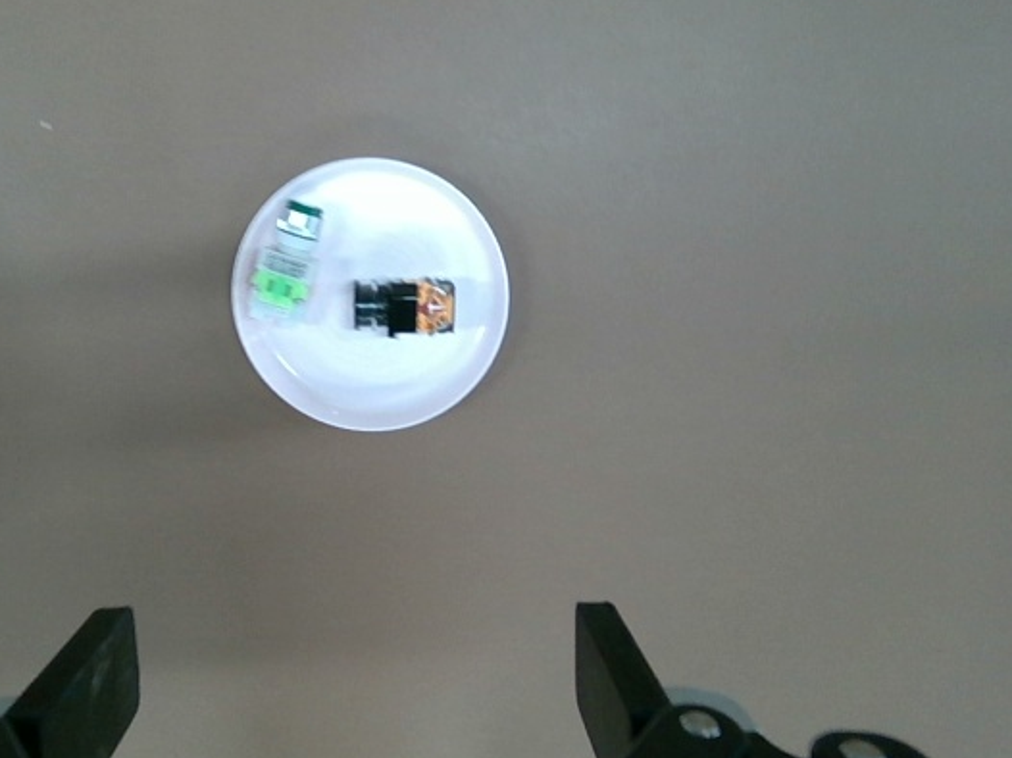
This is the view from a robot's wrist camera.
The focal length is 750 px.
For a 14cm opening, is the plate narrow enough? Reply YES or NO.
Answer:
NO.
